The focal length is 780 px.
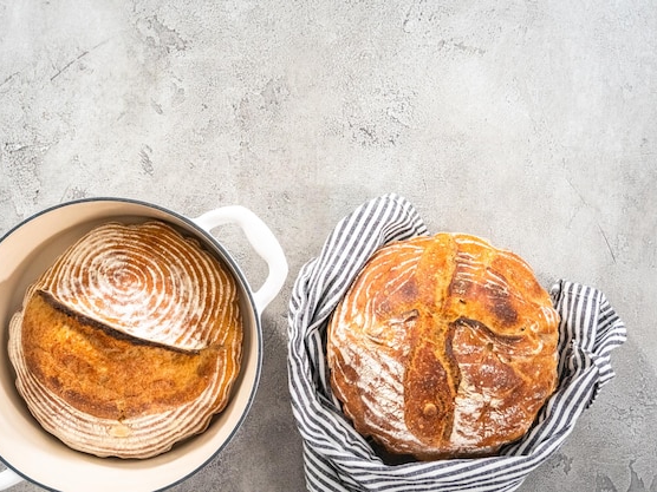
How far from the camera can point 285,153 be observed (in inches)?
44.8

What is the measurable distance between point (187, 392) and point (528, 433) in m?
0.44

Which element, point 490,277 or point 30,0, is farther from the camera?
point 30,0

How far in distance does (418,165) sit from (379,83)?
5.3 inches

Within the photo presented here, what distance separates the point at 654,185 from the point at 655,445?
388mm

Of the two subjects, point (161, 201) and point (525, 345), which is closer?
point (525, 345)

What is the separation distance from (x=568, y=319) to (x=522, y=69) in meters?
0.38

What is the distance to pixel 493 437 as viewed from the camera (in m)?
0.97

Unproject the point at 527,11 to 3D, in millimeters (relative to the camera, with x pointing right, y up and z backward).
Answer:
(295, 349, -1165)

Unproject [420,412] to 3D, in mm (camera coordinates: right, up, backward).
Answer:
(110, -200, -940)

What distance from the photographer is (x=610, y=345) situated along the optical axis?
1.01m

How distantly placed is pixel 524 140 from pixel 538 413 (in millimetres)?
396

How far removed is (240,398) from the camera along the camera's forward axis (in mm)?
951

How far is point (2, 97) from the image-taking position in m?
1.13

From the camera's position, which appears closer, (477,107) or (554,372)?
(554,372)

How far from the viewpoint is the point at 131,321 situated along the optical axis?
3.04 feet

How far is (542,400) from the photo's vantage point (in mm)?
974

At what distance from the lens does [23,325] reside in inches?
37.2

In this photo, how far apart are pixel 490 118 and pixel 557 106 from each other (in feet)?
0.34

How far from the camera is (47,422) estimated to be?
3.14 feet

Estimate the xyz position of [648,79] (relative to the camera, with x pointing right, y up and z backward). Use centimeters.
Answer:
(48, 25, -119)
